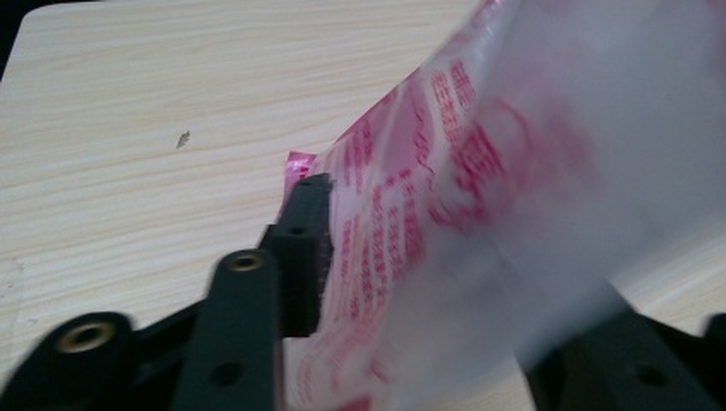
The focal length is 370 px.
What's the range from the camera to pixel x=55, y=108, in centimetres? 24.3
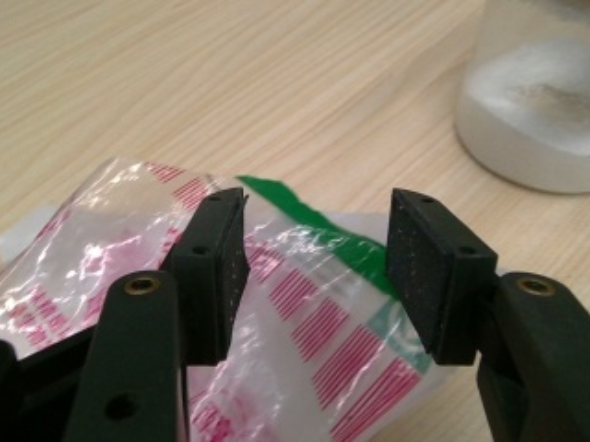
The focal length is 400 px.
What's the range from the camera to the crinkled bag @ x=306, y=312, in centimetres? 11.3
